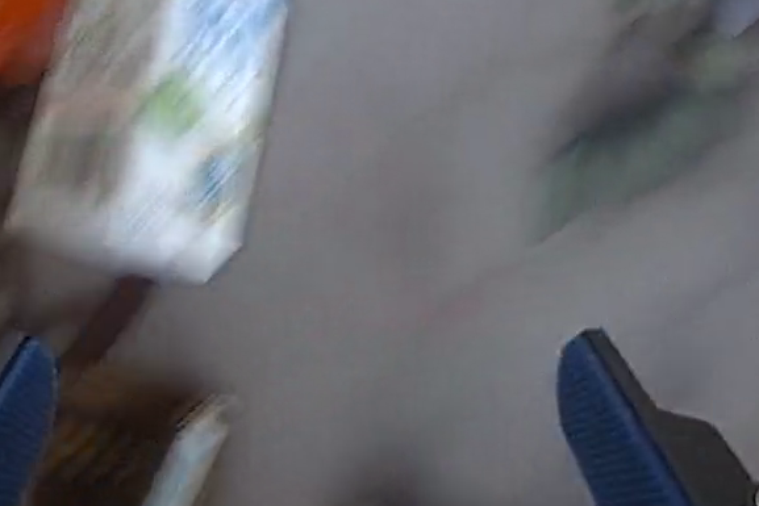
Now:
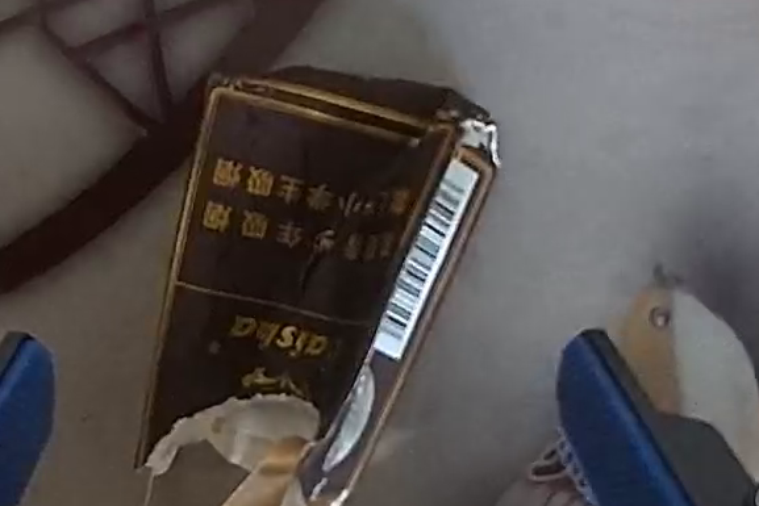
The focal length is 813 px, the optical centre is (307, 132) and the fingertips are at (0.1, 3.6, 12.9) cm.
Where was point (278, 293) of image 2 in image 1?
[90, 505]
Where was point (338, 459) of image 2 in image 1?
out of view
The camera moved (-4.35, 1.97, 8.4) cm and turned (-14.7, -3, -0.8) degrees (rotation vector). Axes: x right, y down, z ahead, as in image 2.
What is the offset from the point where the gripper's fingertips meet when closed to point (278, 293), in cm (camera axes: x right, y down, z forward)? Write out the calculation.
Same point in image 1: (90, 505)
Lens distortion: too large to triangulate
Depth by eye ≈ 13.7 cm
Right of the camera = (x - centre x) · depth / focal length = (278 - 307) · 13.7 / 813 = -0.5 cm
Down from the camera = (y - centre y) · depth / focal length = (293 - 132) · 13.7 / 813 = 2.7 cm
From the fingertips = (right, down, depth) - fingertips = (-0.5, 2.7, 13.7) - (0.1, 3.6, 12.9) = (-0.6, -0.9, 0.8) cm
Is that point where the fingertips would close? maybe
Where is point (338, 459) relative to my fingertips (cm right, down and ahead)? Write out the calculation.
Same point in image 1: out of view, so can't triangulate
Depth by eye ≈ 12.4 cm
Right of the camera ≈ 0.5 cm
Down from the camera ≈ 5.3 cm
From the fingertips = (right, down, depth) - fingertips = (0.5, 5.3, 12.4) - (0.1, 3.6, 12.9) = (0.4, 1.7, -0.5) cm
Is that point where the fingertips would close? maybe
